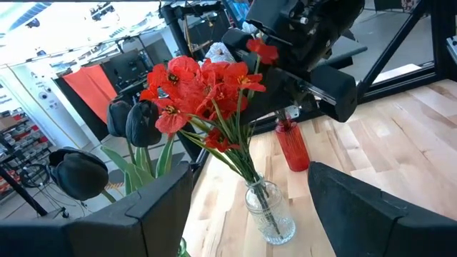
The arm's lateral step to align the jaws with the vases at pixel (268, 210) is 46 mm right.
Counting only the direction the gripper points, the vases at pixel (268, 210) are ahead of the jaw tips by 193 mm.
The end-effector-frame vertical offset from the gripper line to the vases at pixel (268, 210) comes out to 178 mm down.
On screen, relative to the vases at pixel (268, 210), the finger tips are higher.
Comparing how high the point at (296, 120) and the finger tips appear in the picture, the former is higher.
